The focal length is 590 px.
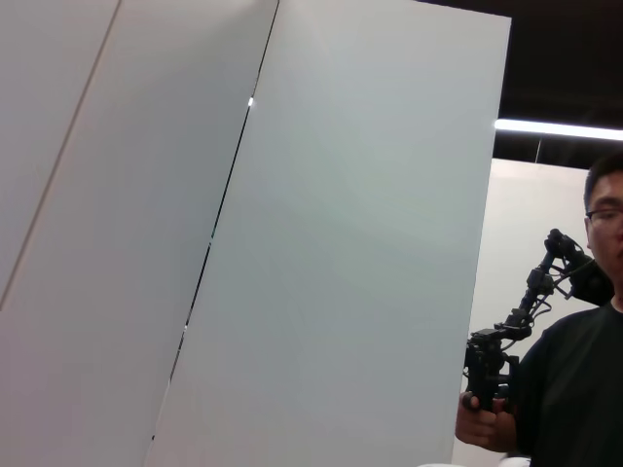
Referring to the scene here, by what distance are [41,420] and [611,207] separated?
849 millimetres

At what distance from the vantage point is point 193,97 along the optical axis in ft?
2.467

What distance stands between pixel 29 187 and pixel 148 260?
0.797 feet

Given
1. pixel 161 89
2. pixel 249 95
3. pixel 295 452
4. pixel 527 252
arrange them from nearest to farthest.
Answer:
1. pixel 161 89
2. pixel 295 452
3. pixel 249 95
4. pixel 527 252

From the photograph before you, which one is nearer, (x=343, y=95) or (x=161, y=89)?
(x=161, y=89)

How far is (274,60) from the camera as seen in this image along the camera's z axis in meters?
0.982

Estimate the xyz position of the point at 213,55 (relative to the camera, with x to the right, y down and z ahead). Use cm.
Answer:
(-12.1, -24.0, 79.4)

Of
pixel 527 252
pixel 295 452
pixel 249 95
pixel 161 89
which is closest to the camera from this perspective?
pixel 161 89

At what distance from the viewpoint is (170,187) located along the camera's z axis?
731mm

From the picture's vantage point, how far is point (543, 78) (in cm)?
377.4

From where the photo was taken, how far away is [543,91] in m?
3.880

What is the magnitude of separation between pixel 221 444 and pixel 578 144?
3.962 metres

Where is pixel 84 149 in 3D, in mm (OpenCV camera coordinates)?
(-200, -78, 541)

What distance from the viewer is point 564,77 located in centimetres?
371.2

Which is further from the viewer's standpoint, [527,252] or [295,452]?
[527,252]

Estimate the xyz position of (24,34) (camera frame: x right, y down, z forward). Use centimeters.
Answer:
(-20.7, -15.0, 44.4)

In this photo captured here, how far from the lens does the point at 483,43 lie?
98.2cm

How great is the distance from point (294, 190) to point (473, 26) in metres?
0.411

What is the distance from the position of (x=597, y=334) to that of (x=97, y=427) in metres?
0.778

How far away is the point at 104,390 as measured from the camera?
0.664 m

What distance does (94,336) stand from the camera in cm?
61.9

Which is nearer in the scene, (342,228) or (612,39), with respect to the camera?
(342,228)

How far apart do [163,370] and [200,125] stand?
0.337m
